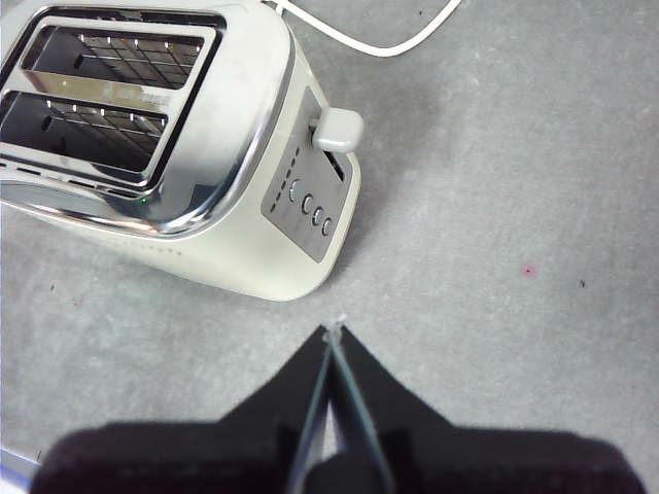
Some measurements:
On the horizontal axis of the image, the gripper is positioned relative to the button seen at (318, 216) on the right.
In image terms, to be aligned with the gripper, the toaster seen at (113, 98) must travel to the right.
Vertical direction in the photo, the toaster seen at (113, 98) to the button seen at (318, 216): down.
